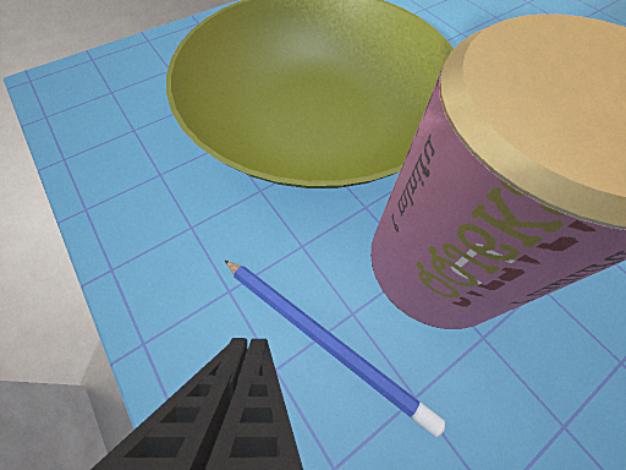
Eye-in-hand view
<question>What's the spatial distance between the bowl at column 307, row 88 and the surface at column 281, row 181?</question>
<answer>About 0.118 m</answer>
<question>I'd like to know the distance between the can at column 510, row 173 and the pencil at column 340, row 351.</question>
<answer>About 0.106 m</answer>
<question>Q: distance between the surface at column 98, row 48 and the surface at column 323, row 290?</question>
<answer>About 0.273 m</answer>
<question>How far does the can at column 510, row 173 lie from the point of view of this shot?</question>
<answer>About 0.068 m</answer>
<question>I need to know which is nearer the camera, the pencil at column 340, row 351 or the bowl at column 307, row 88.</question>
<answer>The pencil</answer>
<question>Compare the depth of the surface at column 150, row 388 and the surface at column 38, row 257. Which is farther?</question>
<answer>The surface at column 38, row 257</answer>
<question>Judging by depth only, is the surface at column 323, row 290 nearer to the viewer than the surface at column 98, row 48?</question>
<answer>Yes</answer>
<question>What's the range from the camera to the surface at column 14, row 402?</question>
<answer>About 0.538 m</answer>
